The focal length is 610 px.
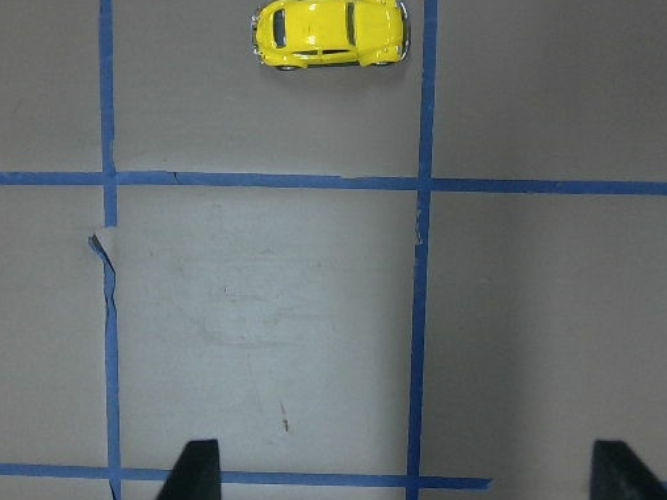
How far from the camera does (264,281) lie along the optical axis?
0.48 m

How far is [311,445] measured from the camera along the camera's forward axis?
49.2cm

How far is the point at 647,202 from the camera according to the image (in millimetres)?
455

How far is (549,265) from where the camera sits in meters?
0.46

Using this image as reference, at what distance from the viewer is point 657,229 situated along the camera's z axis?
0.46m

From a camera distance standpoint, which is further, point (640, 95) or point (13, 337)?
point (13, 337)

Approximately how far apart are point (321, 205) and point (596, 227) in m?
0.21

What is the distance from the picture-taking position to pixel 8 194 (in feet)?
1.56

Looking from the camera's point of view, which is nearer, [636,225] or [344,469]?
[636,225]

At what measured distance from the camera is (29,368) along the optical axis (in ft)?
1.62

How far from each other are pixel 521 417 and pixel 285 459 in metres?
0.19

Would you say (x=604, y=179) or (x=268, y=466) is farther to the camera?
(x=268, y=466)

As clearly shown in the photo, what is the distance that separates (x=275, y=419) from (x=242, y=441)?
33mm

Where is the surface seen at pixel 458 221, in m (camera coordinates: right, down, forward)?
(0.096, -0.022, 0.463)

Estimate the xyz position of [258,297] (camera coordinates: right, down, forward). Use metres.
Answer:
(-0.059, 0.037, 0.478)

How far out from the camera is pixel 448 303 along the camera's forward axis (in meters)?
0.47

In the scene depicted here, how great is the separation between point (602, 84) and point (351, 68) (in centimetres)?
18.8

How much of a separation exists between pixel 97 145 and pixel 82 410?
211 millimetres

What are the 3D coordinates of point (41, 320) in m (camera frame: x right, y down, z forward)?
(-0.230, 0.056, 0.489)

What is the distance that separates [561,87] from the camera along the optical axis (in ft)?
1.47

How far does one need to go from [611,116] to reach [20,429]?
52.5 centimetres
